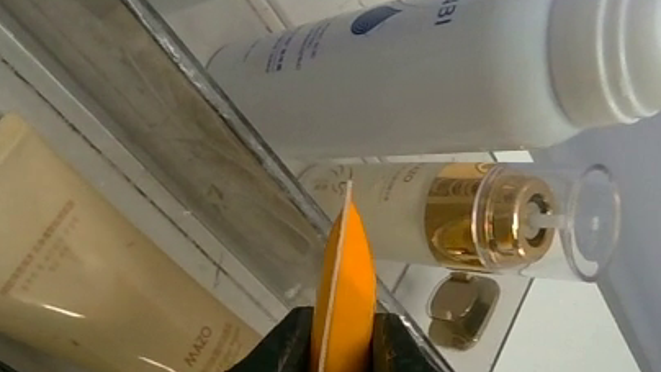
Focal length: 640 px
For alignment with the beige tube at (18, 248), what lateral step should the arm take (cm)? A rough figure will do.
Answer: Left: 9cm.
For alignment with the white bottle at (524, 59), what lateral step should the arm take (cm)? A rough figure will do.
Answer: Right: 4cm.
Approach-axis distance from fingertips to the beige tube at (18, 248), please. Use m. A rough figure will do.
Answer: 0.03m.
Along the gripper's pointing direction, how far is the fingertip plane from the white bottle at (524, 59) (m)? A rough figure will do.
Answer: 0.04m.
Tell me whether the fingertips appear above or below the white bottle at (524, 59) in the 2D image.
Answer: Below.
